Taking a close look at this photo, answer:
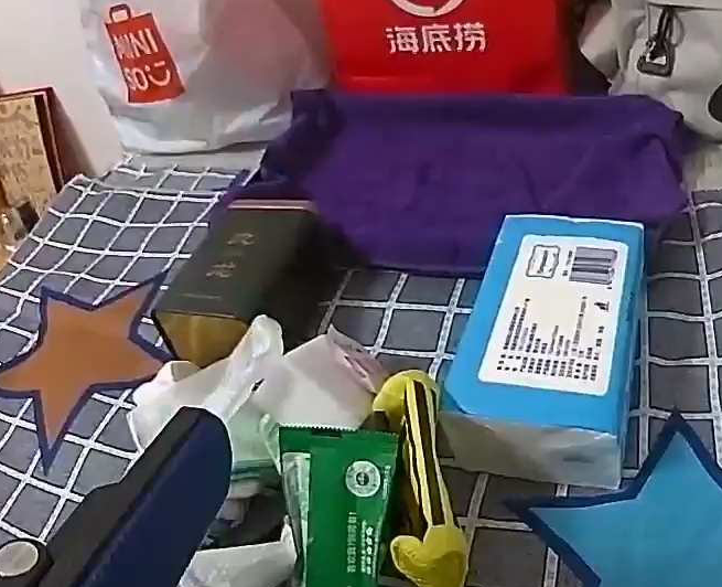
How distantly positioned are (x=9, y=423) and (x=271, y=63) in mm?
404

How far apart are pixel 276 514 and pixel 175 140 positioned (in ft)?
1.512

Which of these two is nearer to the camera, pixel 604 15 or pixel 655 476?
pixel 655 476

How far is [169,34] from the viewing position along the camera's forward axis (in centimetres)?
57.8

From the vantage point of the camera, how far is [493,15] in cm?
55.3

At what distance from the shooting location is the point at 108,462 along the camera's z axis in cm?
41.1

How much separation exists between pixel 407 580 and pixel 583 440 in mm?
111

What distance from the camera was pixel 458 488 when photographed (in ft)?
1.140

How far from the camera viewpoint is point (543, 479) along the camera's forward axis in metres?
0.336

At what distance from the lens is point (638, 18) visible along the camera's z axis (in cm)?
52.0

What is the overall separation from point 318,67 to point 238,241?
0.296 metres

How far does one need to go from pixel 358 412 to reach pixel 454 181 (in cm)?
28.8

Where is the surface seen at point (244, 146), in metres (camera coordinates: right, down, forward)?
(-0.124, -0.148, 0.687)

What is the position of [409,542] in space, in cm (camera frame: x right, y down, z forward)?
(1.7, 10.6, 27.8)

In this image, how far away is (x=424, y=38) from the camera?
58.9 cm

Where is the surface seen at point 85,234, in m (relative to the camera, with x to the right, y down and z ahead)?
(-0.273, -0.050, 0.628)

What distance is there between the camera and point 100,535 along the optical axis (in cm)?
8.4

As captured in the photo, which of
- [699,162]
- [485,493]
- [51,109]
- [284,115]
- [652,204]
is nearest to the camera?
[485,493]

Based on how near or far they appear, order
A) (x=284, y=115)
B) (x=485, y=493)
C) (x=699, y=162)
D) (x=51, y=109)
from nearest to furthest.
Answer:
(x=485, y=493), (x=699, y=162), (x=284, y=115), (x=51, y=109)

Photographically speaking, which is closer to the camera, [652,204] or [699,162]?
[652,204]

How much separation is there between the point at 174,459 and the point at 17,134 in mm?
1067

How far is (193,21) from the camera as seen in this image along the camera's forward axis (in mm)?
566
